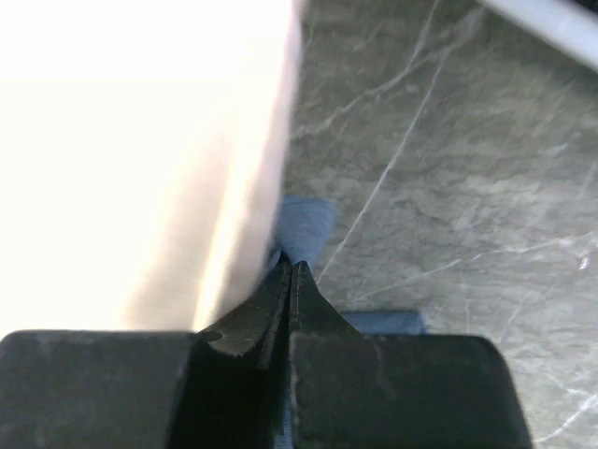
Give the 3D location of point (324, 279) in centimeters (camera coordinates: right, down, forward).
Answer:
(1.6, 4.9, 32.1)

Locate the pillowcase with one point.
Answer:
[304,229]

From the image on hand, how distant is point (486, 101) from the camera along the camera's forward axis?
9.95 inches

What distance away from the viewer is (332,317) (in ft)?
0.288

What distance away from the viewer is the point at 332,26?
269mm

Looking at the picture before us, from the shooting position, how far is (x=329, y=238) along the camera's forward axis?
0.310 meters

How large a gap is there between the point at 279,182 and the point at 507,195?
0.555ft

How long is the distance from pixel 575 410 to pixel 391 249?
0.192 meters

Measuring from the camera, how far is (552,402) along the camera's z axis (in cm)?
29.1

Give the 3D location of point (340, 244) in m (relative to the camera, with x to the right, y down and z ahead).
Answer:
(0.029, 0.018, 0.309)

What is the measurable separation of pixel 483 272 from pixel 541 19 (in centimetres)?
18.4

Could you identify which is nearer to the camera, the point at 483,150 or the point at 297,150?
the point at 483,150

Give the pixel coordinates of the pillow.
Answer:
(141, 159)

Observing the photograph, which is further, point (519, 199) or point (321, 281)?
point (321, 281)

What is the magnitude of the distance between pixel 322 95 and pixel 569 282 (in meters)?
0.229

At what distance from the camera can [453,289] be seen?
0.291 meters

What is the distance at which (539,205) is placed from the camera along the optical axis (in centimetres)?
25.9

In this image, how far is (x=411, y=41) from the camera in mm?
257
